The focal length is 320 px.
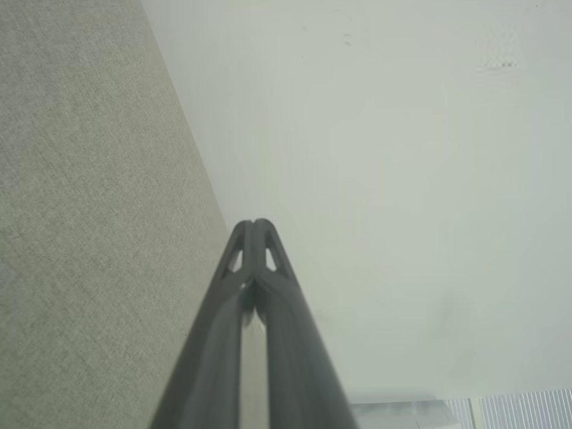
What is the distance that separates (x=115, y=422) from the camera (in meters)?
0.198

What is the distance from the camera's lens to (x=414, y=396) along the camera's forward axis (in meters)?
1.182

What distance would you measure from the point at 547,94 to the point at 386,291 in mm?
562

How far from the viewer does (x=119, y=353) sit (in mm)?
207

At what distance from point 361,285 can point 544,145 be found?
508mm

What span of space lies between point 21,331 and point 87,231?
6.8 centimetres

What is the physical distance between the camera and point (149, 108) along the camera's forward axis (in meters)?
0.299

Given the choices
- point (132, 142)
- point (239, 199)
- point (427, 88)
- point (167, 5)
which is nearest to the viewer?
point (132, 142)

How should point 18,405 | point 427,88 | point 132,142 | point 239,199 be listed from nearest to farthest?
point 18,405
point 132,142
point 427,88
point 239,199

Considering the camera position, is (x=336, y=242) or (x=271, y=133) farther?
(x=336, y=242)

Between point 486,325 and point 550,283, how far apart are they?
0.217m

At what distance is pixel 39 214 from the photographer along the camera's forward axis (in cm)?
16.2

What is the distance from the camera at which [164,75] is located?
35.3 centimetres

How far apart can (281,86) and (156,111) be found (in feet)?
1.059

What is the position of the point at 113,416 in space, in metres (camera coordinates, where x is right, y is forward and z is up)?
(-0.110, 0.196, -0.129)

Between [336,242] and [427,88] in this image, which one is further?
[336,242]

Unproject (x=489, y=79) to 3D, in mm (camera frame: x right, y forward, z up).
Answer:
(366, 575, 243)

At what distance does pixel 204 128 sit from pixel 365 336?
0.773 metres

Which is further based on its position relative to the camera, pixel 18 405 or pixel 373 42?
pixel 373 42

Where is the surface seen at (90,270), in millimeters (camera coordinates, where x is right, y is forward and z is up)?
(-122, 192, -35)

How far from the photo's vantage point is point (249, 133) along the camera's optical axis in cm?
63.1

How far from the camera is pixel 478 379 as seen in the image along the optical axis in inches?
43.00

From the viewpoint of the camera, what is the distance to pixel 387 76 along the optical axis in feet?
1.885
